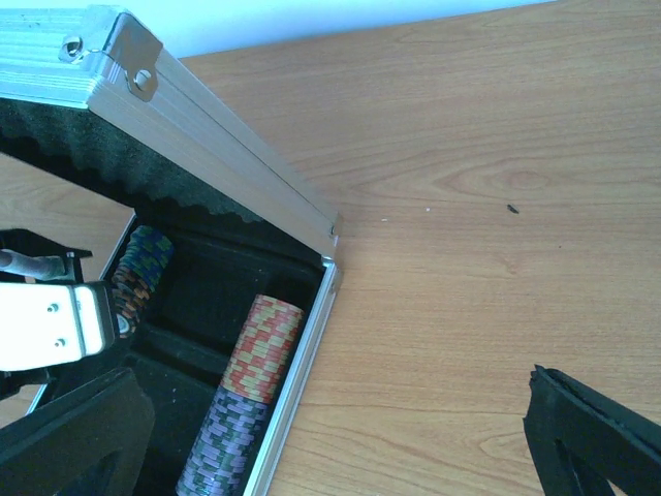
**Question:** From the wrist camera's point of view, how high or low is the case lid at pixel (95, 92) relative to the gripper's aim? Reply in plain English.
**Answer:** Target offset 6.2 cm up.

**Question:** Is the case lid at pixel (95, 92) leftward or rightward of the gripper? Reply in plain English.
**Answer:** Should be left.

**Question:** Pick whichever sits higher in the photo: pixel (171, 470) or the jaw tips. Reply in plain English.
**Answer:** The jaw tips are higher in the photo.

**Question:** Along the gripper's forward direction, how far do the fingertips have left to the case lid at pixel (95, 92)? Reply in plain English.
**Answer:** 4.6 cm.

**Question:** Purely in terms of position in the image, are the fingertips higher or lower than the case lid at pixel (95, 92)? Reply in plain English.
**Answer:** The fingertips are lower in the image.

